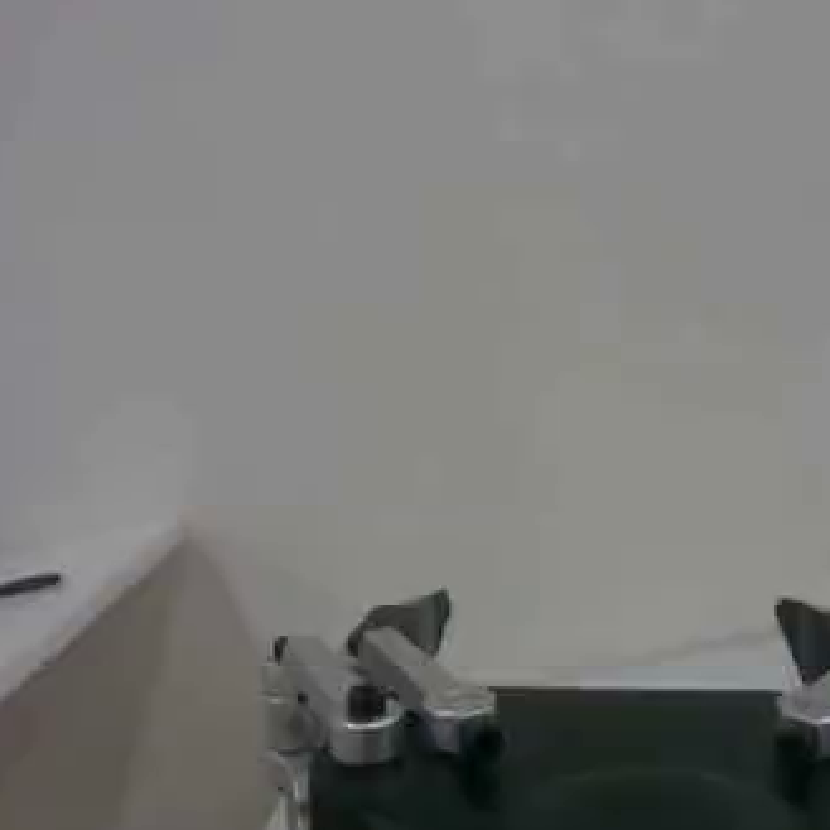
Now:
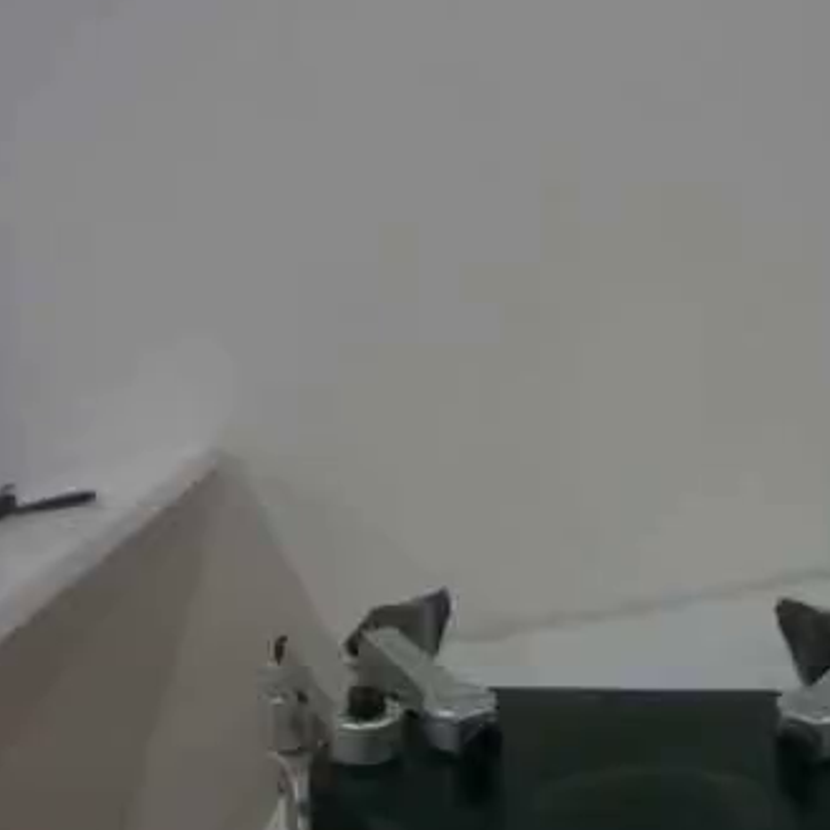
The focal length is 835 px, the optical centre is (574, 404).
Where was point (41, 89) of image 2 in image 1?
[12, 185]
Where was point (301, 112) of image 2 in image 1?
[263, 204]
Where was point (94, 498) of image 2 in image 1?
[59, 580]
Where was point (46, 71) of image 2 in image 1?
[17, 169]
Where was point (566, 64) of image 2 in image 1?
[514, 157]
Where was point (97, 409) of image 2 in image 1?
[64, 490]
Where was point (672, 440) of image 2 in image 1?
[625, 506]
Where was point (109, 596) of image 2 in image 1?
[75, 673]
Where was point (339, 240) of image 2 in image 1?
[301, 324]
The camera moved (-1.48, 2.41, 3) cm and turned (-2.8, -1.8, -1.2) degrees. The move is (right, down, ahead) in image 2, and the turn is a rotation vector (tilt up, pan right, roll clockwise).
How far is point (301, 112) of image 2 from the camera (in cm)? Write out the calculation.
In image 1: (263, 204)
Lens distortion: small
With the camera's turn undone = (263, 204) rotated by (2.8, 1.8, 1.2) degrees = (293, 157)
Disparity in y = 157 - 112 = 45 px
Pixels from centre = 157 - 404 = -247 px
Depth = (focal length · move down - pixels from centre · move ahead) / disparity = (835 · 2.41 - (-247) · 3) / 45 = (2012.35 - (-741)) / 45 = 2753.35 / 45 = 61.2 cm
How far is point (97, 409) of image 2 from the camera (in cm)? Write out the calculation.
In image 1: (64, 490)
Lens distortion: small
With the camera's turn undone = (64, 490) rotated by (2.8, 1.8, 1.2) degrees = (100, 438)
Disparity in y = 438 - 409 = 29 px
Pixels from centre = 438 - 404 = 34 px
Depth = (focal length · move down - pixels from centre · move ahead) / disparity = (835 · 2.41 - 34 · 3) / 29 = (2012.35 - 102) / 29 = 1910.35 / 29 = 65.9 cm
